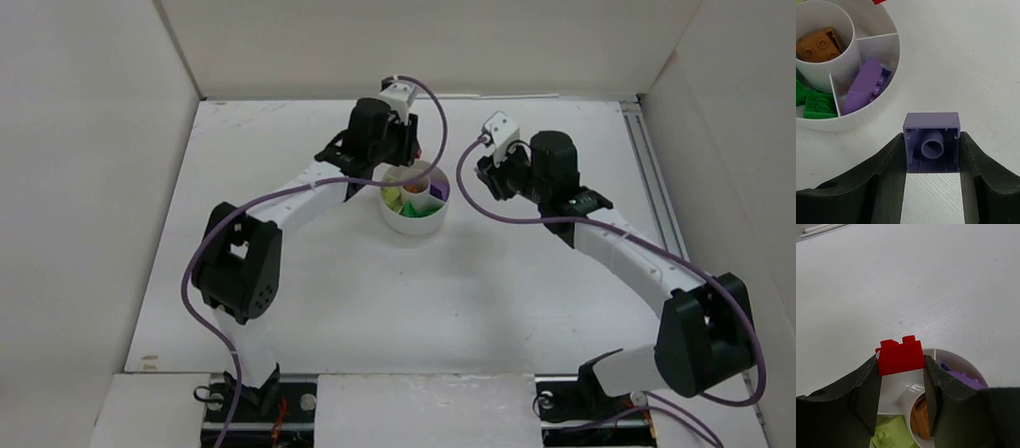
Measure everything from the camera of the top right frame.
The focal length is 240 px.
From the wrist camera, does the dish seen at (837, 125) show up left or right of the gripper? left
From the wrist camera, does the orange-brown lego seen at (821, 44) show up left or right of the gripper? left
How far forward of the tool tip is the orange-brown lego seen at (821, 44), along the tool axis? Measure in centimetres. 11.7
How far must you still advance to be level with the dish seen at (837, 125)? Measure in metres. 0.059
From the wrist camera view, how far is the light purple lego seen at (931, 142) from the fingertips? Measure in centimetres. 1.1
